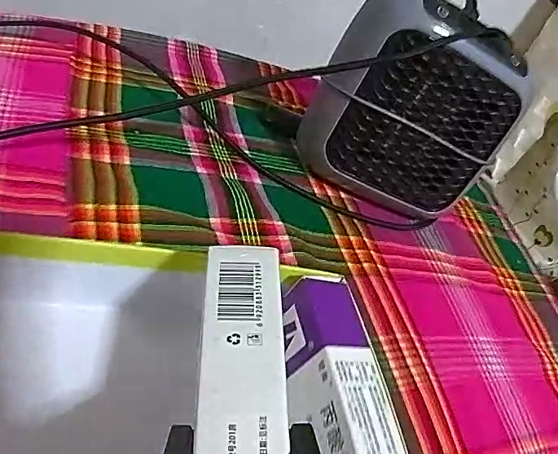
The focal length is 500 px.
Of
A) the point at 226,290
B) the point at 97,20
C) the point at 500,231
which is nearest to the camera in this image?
the point at 226,290

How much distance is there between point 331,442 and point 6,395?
0.108 meters

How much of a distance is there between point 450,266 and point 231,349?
23.4 centimetres

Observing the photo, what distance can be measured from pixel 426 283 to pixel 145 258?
0.609 feet

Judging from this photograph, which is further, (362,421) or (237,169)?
(237,169)

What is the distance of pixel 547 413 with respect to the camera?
26.4cm

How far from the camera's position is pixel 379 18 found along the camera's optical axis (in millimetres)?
250

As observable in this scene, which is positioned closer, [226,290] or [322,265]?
[226,290]

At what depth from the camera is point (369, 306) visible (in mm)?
252

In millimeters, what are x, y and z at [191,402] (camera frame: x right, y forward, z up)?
(-31, 167, -62)

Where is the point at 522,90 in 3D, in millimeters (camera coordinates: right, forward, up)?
(142, 261, 84)

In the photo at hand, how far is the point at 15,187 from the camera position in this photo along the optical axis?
203 mm

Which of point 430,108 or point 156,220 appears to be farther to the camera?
point 430,108

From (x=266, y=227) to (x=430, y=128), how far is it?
0.113 meters

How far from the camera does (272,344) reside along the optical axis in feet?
0.412

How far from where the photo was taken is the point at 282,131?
0.336m

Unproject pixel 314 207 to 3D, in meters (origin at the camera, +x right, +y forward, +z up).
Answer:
(0.021, 0.295, 0.012)

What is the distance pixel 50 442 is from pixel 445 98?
253mm

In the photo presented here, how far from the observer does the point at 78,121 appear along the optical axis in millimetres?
251

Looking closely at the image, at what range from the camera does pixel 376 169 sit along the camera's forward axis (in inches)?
11.66

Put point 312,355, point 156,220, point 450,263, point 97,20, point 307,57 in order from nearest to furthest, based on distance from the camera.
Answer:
1. point 312,355
2. point 156,220
3. point 450,263
4. point 97,20
5. point 307,57

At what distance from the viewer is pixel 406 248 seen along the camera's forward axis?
1.012 ft

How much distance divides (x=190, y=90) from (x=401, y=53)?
0.145 meters
